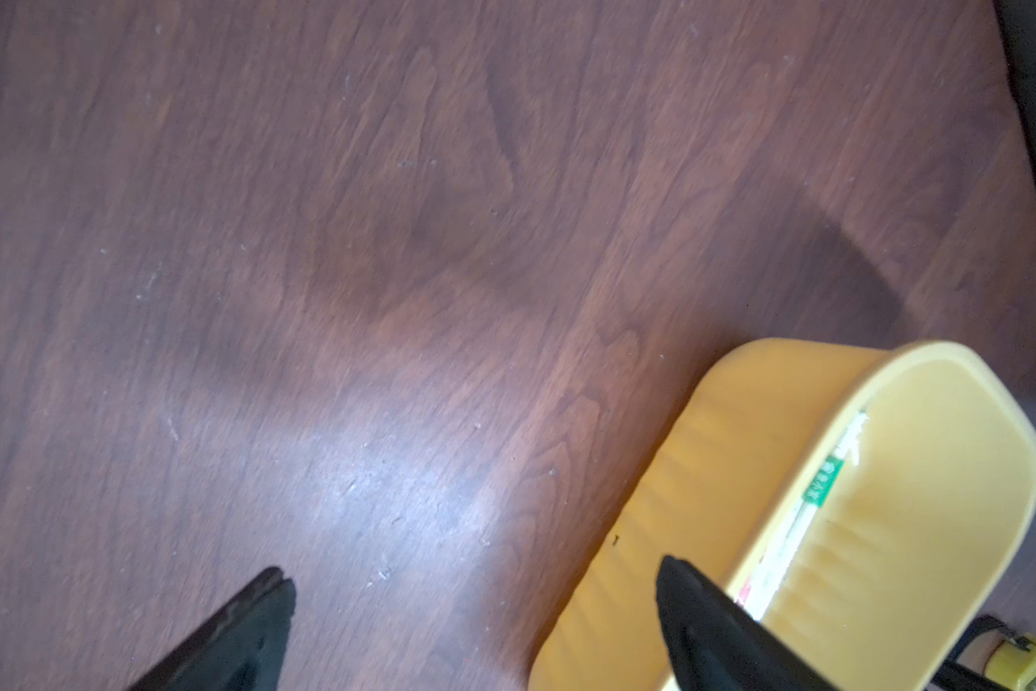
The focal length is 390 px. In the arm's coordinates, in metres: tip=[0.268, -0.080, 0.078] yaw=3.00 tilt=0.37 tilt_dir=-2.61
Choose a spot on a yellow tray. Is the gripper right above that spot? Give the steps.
Yellow tray: at (920, 526)
Spot straight below the gripper: (436, 445)
Offset right in the picture ≈ 0.240 m
Offset up in the picture ≈ -0.059 m
Picture right, in the arm's axes = (cos(yaw), sin(yaw)) = (cos(3.00), sin(3.00)) = (-0.990, 0.141)
Picture up, in the arm's axes = (-sin(yaw), cos(yaw)) = (-0.141, -0.990)
Move = offset right × picture right + offset up × picture up = 0.240 × (-0.990, 0.141) + (-0.059) × (-0.141, -0.990) = (-0.229, 0.092) m
Target = tip + move = (0.268, -0.080) + (-0.229, 0.092) = (0.039, 0.012) m
Distance to move = √((-0.229)² + 0.092²) = 0.247 m
Lined up (within 0.02 m)? 0.247 ≥ 0.02, so no
